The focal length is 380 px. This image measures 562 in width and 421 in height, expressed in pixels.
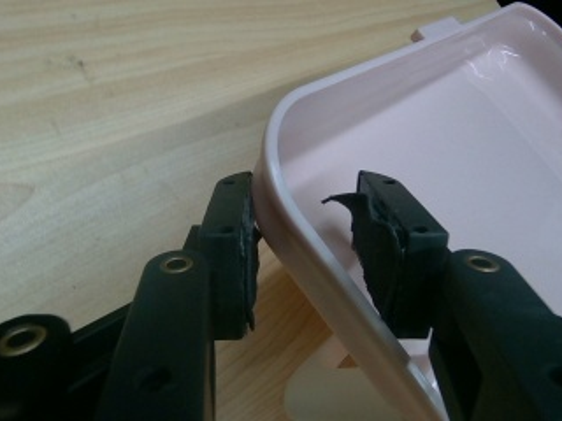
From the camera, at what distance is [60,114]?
0.179 metres

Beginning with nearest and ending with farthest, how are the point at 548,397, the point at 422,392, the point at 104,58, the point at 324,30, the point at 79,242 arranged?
the point at 548,397 < the point at 422,392 < the point at 79,242 < the point at 104,58 < the point at 324,30

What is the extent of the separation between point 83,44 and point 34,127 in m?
0.056

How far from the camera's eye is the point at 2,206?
0.155 meters

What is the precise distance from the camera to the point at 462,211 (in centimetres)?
19.2

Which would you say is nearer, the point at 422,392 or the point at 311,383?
the point at 422,392

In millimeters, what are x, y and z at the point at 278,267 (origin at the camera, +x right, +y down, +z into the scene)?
(-1, 30, 200)

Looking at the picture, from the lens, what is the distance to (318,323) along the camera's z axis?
0.200 meters

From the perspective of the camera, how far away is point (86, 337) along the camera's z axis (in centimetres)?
6.6

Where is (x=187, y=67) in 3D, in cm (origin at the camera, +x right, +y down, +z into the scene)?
(-5.5, -8.3, 22.1)

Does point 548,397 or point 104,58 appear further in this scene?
point 104,58

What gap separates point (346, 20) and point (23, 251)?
0.280 meters

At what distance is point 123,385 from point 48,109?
0.560ft

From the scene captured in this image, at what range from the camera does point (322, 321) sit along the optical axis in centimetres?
20.1

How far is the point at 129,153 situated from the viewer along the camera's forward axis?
0.187 meters

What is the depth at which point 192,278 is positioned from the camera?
2.77 inches

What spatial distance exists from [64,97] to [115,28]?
5.5cm

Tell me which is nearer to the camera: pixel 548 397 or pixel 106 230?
pixel 548 397

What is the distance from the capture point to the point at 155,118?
200mm

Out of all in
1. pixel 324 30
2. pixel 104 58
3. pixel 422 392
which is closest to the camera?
pixel 422 392

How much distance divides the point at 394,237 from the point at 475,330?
2.7 centimetres

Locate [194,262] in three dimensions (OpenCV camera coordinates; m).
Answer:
(-0.017, 0.010, 0.075)

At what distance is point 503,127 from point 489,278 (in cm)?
20.0
